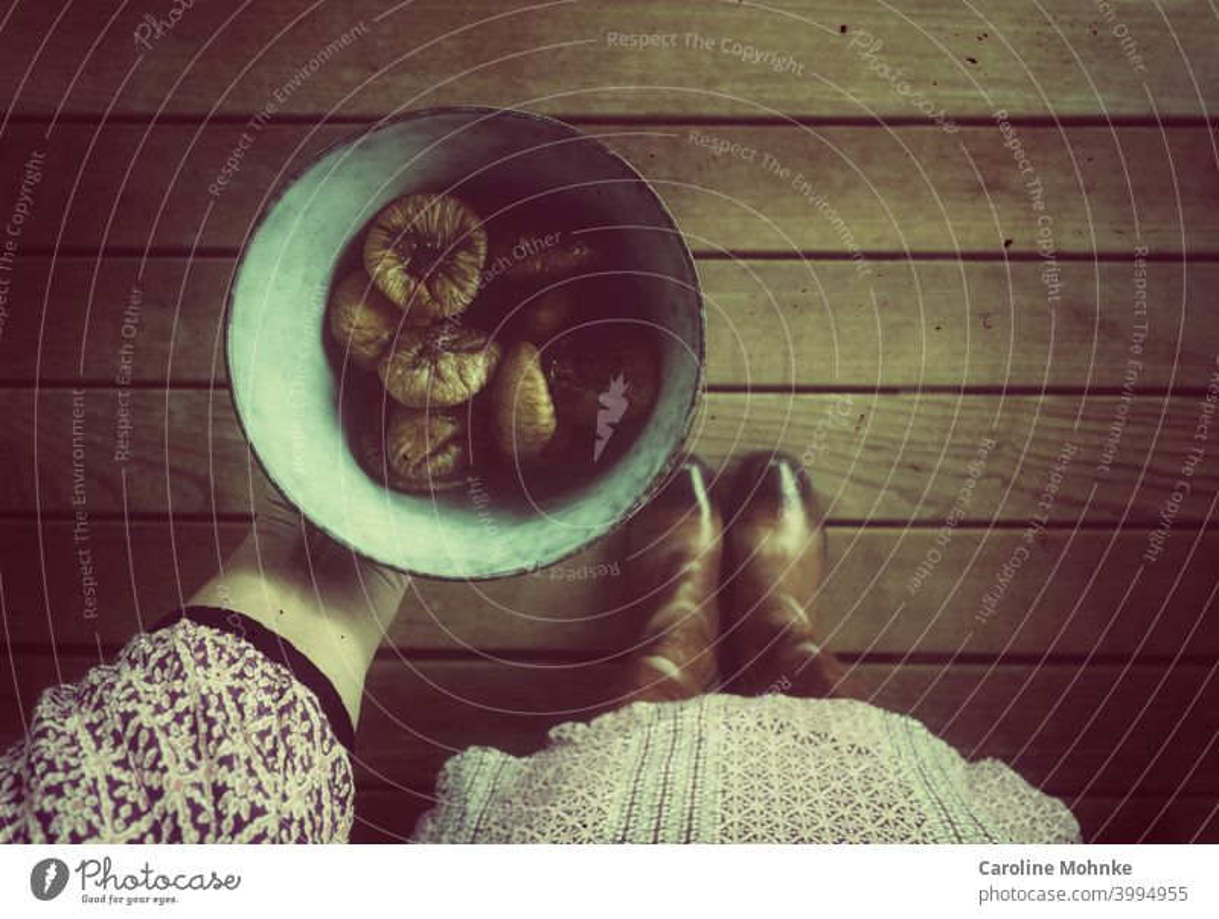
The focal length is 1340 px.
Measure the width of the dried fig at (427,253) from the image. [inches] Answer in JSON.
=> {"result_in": 1.7}
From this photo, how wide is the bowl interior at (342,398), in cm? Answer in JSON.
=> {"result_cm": 15.9}
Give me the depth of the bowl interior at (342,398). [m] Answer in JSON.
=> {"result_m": 0.469}
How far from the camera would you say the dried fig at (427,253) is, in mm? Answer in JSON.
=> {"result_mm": 466}
